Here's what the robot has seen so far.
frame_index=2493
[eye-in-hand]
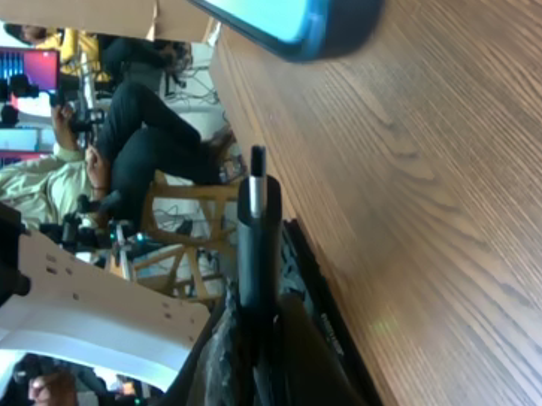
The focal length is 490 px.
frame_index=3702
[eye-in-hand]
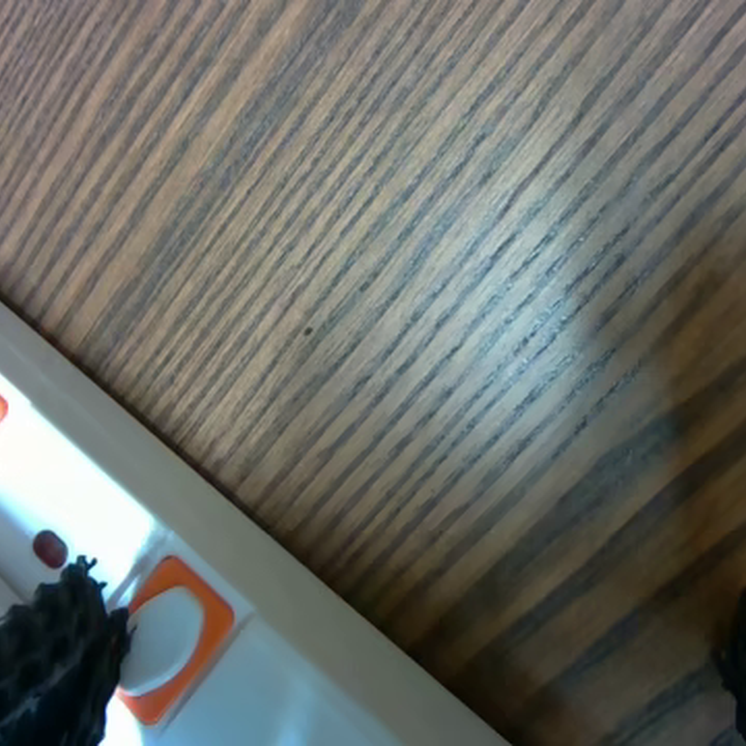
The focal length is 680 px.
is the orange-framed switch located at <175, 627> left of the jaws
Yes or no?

yes

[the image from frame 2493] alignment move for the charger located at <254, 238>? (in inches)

left: 0.1 in / up: 0.8 in

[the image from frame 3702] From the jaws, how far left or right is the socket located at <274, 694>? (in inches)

left: 0.9 in

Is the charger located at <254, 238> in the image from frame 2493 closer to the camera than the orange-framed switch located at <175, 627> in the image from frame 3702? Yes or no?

yes

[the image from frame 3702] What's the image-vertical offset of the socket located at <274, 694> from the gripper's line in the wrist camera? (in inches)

down: 0.6 in

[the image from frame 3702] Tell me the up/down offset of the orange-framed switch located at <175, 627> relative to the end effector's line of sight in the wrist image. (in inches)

down: 0.3 in

